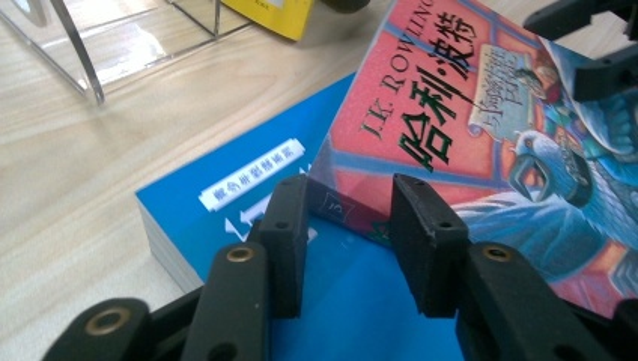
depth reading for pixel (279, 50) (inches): 8.3
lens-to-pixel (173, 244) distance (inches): 4.0
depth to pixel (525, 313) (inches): 2.1
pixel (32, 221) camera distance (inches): 5.0
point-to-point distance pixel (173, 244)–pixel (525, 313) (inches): 3.6
